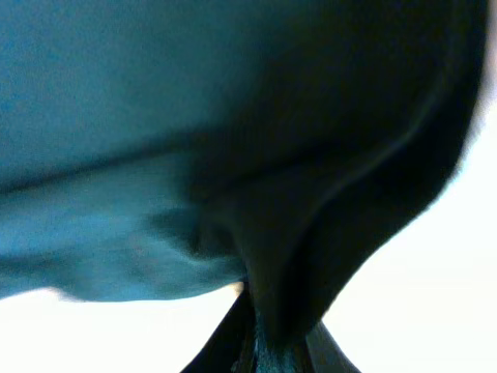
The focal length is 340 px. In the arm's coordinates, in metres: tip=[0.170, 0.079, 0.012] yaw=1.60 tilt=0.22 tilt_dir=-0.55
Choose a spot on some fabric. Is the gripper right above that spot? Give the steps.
Fabric: at (199, 145)
Where the gripper would land: (279, 248)
Offset right in the image ≈ -0.025 m
Offset up in the image ≈ 0.036 m
Image right, in the arm's axes = (cos(yaw), sin(yaw)) = (cos(1.60), sin(1.60)) = (-0.029, 1.000)
Image up, in the arm's axes = (-sin(yaw), cos(yaw)) = (-1.000, -0.029)
Move = offset right · image right + offset up · image up = -0.025 · (-0.029, 1.000) + 0.036 · (-1.000, -0.029) = (-0.035, -0.026) m
Goal = tip + move = (0.170, 0.079) + (-0.035, -0.026) = (0.135, 0.053) m
Length of the move = √((-0.035)² + (-0.026)²) = 0.044 m
Lined up (within 0.02 m)? 0.044 ≥ 0.02, so no
